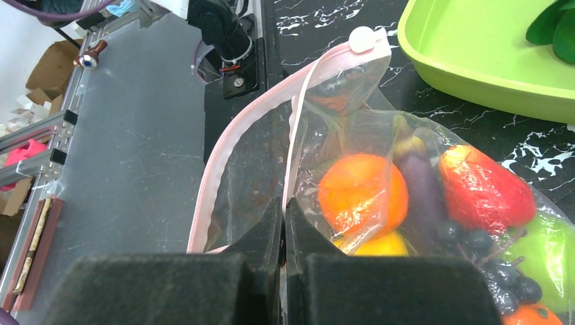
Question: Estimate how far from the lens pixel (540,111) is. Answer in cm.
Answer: 28.8 centimeters

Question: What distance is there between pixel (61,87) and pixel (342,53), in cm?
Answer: 243.6 centimeters

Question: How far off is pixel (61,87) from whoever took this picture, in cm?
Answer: 197.6 centimeters

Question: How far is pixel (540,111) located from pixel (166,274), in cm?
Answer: 37.3 centimeters

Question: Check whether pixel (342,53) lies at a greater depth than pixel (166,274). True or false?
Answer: true

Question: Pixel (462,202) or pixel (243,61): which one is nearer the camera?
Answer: pixel (462,202)

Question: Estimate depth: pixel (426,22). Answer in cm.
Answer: 39.9 centimeters

